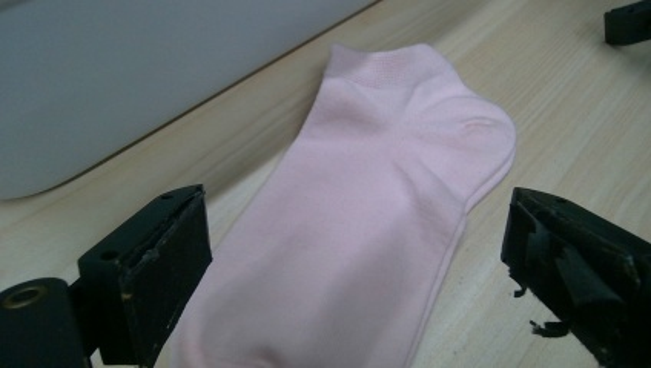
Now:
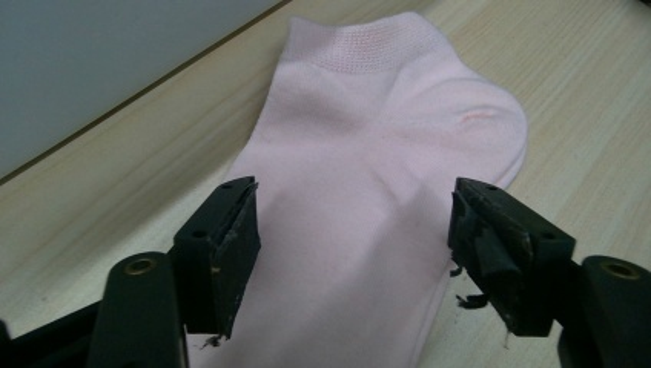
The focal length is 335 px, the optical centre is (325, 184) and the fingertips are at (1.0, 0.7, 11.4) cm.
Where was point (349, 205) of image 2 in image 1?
[376, 188]
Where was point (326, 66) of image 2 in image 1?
[359, 82]
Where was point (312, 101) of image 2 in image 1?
[348, 108]
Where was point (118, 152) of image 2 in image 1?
[193, 142]
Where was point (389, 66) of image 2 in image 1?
[407, 84]
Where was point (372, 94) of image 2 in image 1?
[394, 104]
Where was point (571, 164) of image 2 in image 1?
[552, 167]
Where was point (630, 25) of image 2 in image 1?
[598, 61]
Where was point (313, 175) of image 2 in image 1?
[348, 164]
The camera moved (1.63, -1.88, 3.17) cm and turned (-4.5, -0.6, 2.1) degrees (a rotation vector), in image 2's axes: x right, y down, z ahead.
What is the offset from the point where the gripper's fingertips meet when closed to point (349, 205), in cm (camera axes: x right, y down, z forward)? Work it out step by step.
In image 1: (376, 188)
Lens distortion: small
With the camera's turn undone = (376, 188) rotated by (4.5, 0.6, -2.1) degrees = (379, 160)
Shift in y = 160 - 205 = -45 px
Pixels from centre = 160 - 184 = -24 px
Depth = (focal length × move down - pixels from centre × move ahead) / shift = (335 × (-1.88) - (-24) × 3.17) / (-45) = (-629.8 - (-76.08)) / (-45) = -553.72 / (-45) = 12.3 cm
Right of the camera = (x - centre x) × depth / focal length = (349 - 325) × 12.3 / 335 = 0.9 cm
Down from the camera = (y - centre y) × depth / focal length = (205 - 184) × 12.3 / 335 = 0.8 cm
Offset = (right, down, depth) - fingertips = (0.9, 0.8, 12.3) - (1.0, 0.7, 11.4) = (-0.1, 0.1, 0.9) cm
Between the fingers? maybe
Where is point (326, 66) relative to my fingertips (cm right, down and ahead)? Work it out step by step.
In image 1: (359, 82)
Lens distortion: small
With the camera's turn undone = (359, 82) rotated by (4.5, 0.6, -2.1) degrees = (359, 51)
Shift in x = 359 - 326 = 33 px
Pixels from centre = 359 - 325 = 34 px
Depth = (focal length × move right - pixels from centre × move ahead) / shift = (335 × 1.63 - 34 × 3.17) / 33 = (546.05 - 107.78) / 33 = 438.27 / 33 = 13.3 cm
Right of the camera = (x - centre x) × depth / focal length = (326 - 325) × 13.3 / 335 = 0.0 cm
Down from the camera = (y - centre y) × depth / focal length = (66 - 184) × 13.3 / 335 = -4.7 cm
Offset = (right, down, depth) - fingertips = (0.0, -4.7, 13.3) - (1.0, 0.7, 11.4) = (-1.0, -5.4, 1.9) cm
Between the fingers? no
